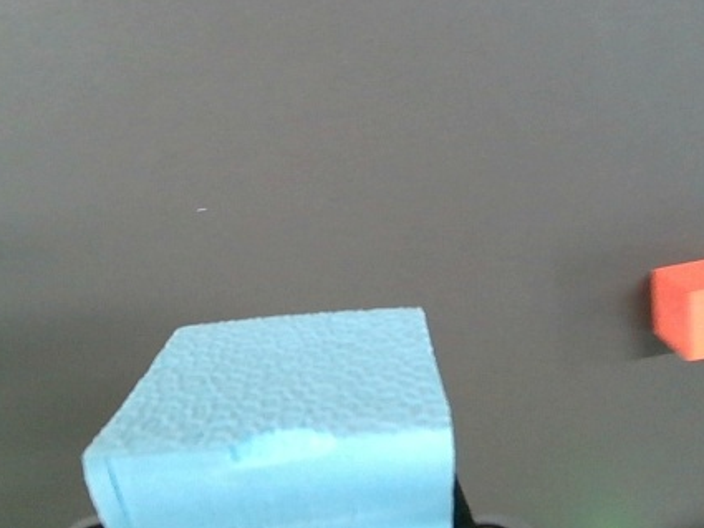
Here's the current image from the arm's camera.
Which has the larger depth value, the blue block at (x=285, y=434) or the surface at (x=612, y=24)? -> surface at (x=612, y=24)
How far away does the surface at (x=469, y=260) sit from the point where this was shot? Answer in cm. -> 56.2
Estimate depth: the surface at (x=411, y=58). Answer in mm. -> 511
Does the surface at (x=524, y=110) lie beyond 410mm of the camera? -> Yes.
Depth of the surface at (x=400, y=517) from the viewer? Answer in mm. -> 107
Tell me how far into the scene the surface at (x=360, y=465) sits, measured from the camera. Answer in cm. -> 10.4
